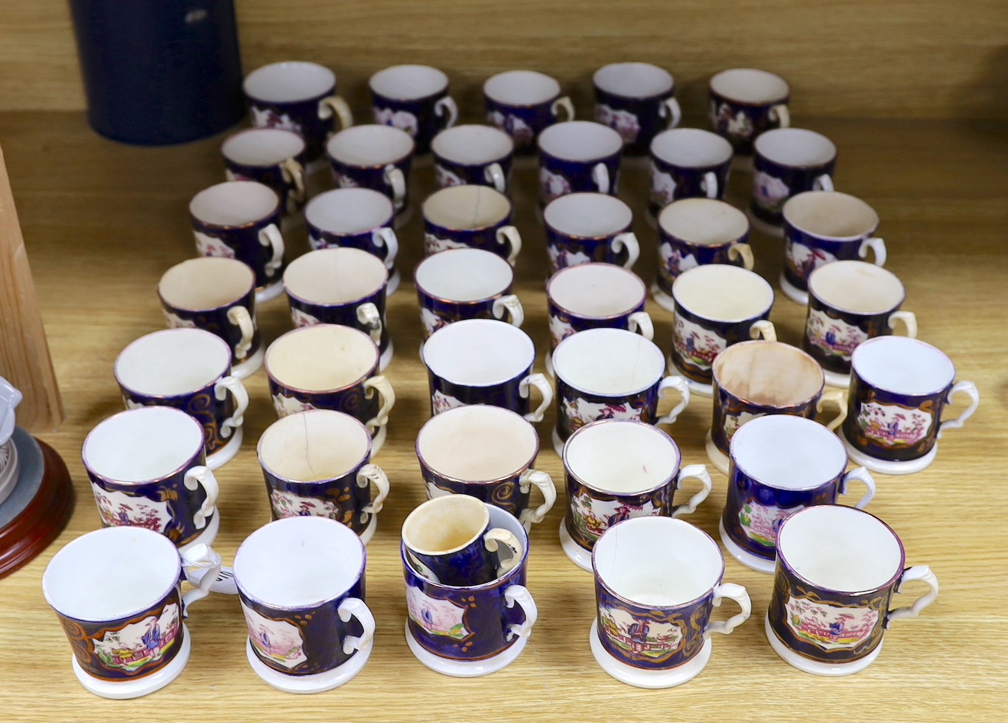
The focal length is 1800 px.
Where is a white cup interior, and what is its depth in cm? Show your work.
Position in the image: (111, 574)
Opposite edges: (42, 590), (178, 559)
Span in the image = √((178 − 42)² + (590 − 559)²) = 139 px
True span ≈ 7.7 cm
Distance from the camera = focal length × true span / span in the image = 1800 × 7.7 / 139 = 99.7 cm
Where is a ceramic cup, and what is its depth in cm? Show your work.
Position in the image: (127, 606)
Opposite edges: (121, 699), (133, 528)
Span in the image = √((133 − 121)² + (699 − 528)²) = 171 px
True span ≈ 9.3 cm
Distance from the camera = focal length × true span / span in the image = 1800 × 9.3 / 171 = 97.9 cm
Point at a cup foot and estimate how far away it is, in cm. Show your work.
Position in the image: (309, 680)
Opposite edges: (257, 674), (360, 671)
Span in the image = √((360 − 257)² + (674 − 671)²) = 103 px
True span ≈ 5.5 cm
Distance from the camera = focal length × true span / span in the image = 1800 × 5.5 / 103 = 96.1 cm
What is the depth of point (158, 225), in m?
1.33
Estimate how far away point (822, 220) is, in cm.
128.8
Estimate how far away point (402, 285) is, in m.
1.28
